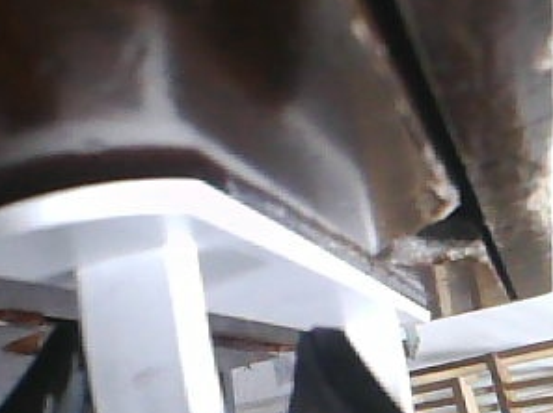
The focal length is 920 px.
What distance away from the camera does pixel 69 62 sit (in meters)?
0.066

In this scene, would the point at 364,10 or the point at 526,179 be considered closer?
the point at 364,10

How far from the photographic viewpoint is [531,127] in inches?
4.81

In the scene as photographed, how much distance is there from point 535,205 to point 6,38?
5.07 inches

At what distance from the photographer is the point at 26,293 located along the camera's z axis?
13.6cm

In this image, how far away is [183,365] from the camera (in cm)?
9.8

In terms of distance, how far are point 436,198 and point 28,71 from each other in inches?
3.48

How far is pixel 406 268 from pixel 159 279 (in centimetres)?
13.1

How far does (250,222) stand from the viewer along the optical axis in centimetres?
10.7

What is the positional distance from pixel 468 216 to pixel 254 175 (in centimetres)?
8.4

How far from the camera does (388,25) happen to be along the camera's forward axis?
3.07 inches

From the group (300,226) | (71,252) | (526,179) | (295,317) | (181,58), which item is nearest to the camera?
(181,58)

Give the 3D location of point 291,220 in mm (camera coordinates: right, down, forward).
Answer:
(2, 2, 124)

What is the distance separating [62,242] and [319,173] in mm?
34

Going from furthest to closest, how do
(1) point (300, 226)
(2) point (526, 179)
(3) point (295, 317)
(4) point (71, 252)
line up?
(3) point (295, 317), (2) point (526, 179), (1) point (300, 226), (4) point (71, 252)

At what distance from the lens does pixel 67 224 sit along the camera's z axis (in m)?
0.086

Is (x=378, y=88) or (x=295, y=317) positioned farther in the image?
(x=295, y=317)

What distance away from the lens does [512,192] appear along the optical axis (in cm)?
15.5

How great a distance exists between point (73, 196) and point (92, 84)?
0.019 m

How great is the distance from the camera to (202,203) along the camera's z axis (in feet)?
0.308

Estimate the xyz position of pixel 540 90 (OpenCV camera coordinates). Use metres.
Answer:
(0.030, -0.014, 0.109)

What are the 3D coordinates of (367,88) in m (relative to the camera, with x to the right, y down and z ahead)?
(0.009, -0.011, 0.089)

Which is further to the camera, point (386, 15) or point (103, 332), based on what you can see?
point (103, 332)
